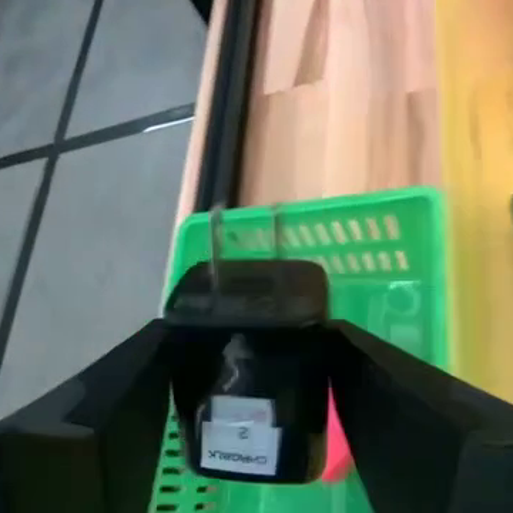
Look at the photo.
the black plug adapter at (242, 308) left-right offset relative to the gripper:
Left: 0.4 cm.
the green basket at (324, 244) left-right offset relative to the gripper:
Right: 4.0 cm.
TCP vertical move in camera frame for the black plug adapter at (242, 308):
Up.
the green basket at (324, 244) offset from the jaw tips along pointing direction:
9.9 cm.
